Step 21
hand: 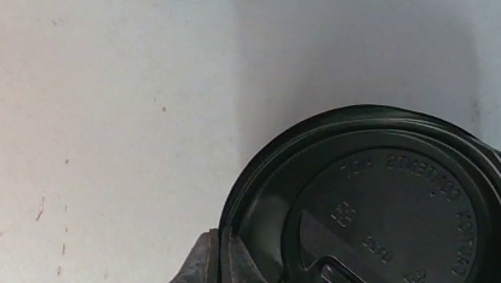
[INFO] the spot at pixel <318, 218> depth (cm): 14.9
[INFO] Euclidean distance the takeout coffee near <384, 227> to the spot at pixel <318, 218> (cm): 1.8
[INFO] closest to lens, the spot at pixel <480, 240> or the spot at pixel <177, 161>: spot at pixel <480, 240>
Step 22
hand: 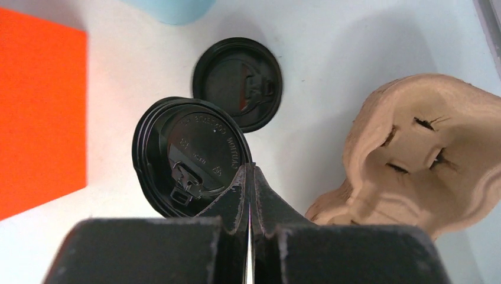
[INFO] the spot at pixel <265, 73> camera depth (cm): 24.4
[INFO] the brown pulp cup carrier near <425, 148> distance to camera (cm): 21.7
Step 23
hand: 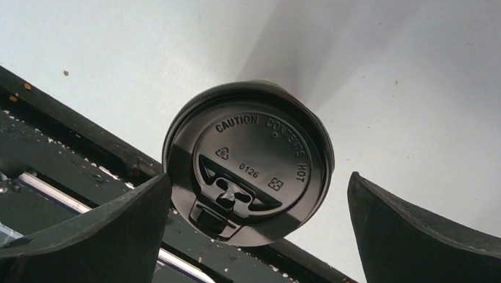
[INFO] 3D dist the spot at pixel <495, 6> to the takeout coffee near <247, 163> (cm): 22.3
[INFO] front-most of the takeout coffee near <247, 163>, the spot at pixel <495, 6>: takeout coffee near <247, 163>
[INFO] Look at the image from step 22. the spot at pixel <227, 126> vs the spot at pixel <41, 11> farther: spot at pixel <41, 11>
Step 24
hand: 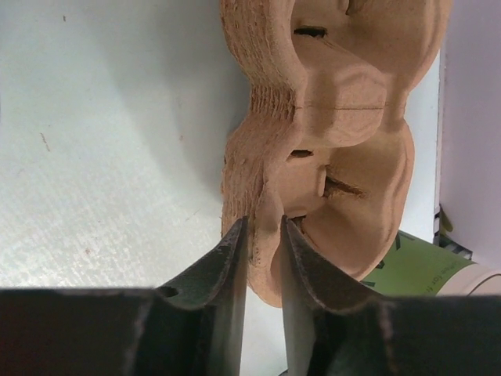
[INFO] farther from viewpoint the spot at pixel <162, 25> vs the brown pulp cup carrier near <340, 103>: spot at pixel <162, 25>
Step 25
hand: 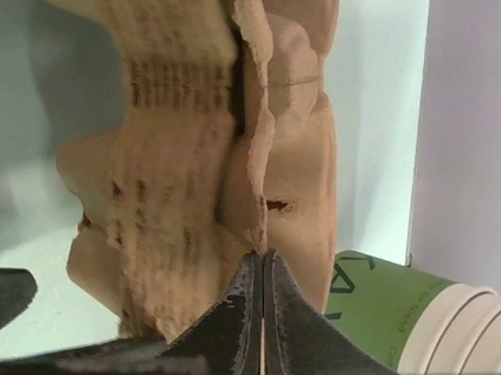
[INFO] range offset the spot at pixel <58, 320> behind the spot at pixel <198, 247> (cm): 8.7
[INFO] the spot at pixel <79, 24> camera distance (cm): 21.5
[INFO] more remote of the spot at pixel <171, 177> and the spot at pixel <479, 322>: spot at pixel <479, 322>
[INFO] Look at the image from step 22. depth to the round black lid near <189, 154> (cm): 17.7
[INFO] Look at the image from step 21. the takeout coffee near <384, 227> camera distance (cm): 14.7
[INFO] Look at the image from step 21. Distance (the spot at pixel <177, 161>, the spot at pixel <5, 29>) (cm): 8.7
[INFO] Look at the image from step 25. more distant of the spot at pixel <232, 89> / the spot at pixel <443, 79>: spot at pixel <443, 79>
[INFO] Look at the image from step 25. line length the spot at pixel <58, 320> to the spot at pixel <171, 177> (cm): 13.0
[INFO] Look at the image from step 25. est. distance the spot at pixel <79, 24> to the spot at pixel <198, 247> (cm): 11.8
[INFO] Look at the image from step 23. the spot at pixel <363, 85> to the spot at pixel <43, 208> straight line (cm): 32.2
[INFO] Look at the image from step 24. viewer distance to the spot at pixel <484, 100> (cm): 33.2
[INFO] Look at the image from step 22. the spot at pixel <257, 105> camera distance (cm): 25.4
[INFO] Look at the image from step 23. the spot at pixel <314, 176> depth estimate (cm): 15.2
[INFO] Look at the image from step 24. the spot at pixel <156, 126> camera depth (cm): 19.4
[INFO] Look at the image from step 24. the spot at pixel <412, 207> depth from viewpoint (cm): 33.7
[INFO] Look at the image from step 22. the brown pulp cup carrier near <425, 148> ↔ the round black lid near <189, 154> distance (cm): 19.7
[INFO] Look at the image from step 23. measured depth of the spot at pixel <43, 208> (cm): 31.3
